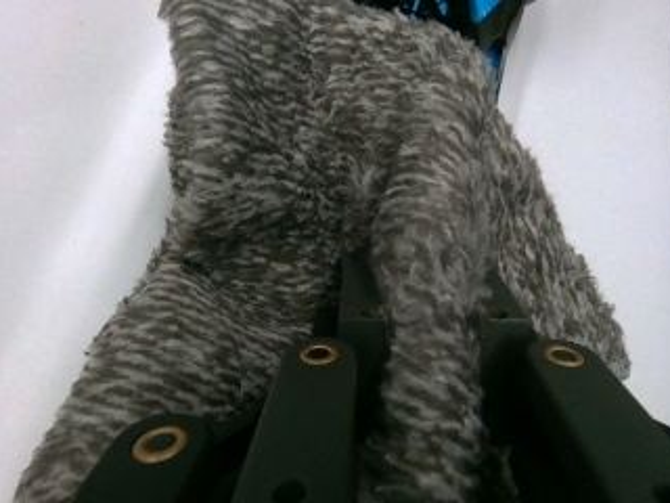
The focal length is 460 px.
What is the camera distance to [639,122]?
159 mm

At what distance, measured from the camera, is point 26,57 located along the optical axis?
0.523 ft

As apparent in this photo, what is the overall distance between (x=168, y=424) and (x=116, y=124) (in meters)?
0.12

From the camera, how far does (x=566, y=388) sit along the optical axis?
6.1 cm

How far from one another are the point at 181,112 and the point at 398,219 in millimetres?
52

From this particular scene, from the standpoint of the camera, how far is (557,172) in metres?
0.15

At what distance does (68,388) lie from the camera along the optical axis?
12.5cm

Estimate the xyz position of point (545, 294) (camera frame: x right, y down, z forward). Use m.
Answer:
(0.044, 0.009, 0.091)

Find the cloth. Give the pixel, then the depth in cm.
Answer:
[348,189], 9.8 cm

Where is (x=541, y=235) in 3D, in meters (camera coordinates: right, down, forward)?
(0.043, -0.003, 0.092)

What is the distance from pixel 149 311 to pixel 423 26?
0.08 metres

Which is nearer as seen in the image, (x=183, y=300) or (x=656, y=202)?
(x=183, y=300)

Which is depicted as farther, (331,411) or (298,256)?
(298,256)

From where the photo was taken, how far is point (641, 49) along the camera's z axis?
0.558ft

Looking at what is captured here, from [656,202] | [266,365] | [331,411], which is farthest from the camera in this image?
[656,202]

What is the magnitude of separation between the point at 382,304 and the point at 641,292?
108 mm

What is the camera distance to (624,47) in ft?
0.56

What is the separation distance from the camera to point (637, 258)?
0.14 metres
